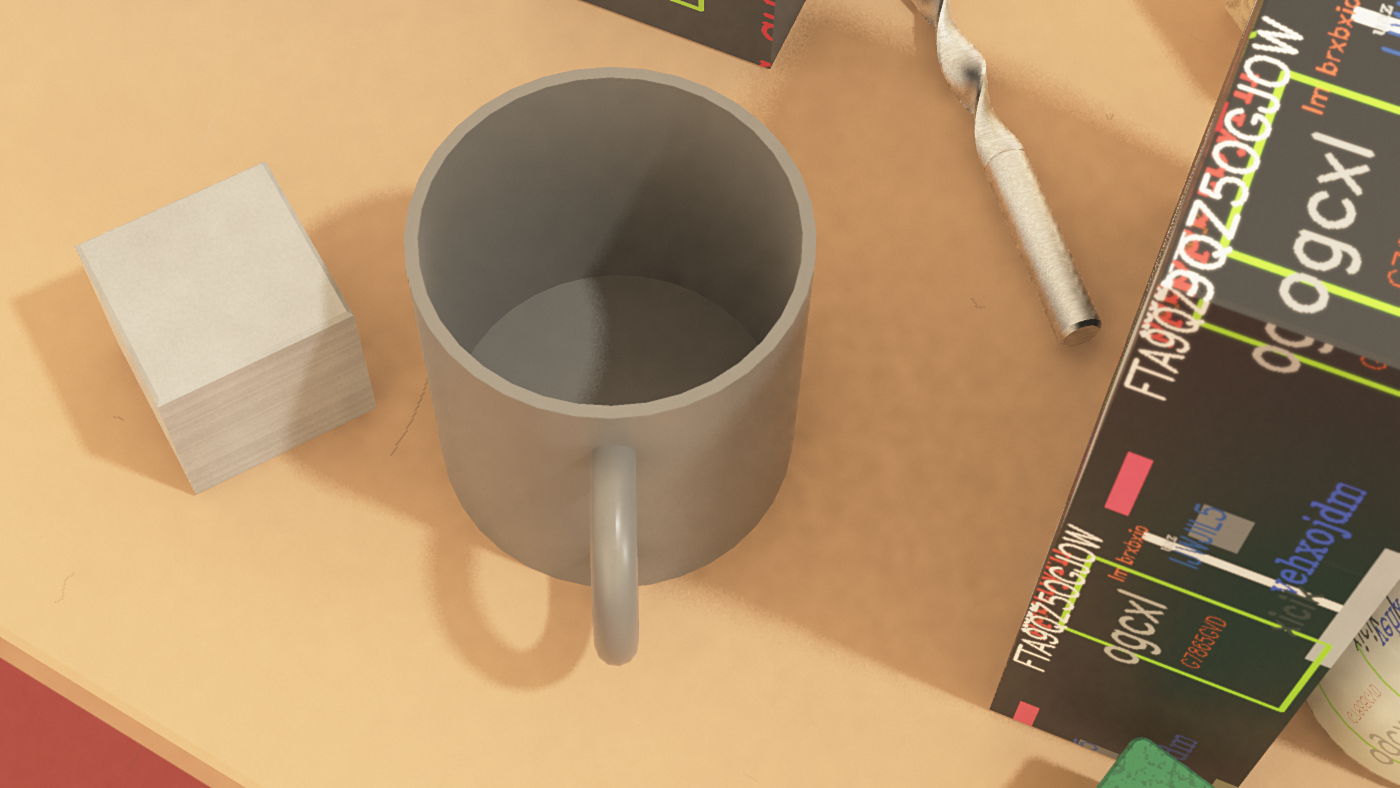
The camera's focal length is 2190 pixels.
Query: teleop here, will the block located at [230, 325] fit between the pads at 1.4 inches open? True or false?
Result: False
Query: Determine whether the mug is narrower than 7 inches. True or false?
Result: True
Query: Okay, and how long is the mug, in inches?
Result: Roughly 5.0 inches.
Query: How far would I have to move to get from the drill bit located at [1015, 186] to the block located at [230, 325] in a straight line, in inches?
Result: 8.3 inches
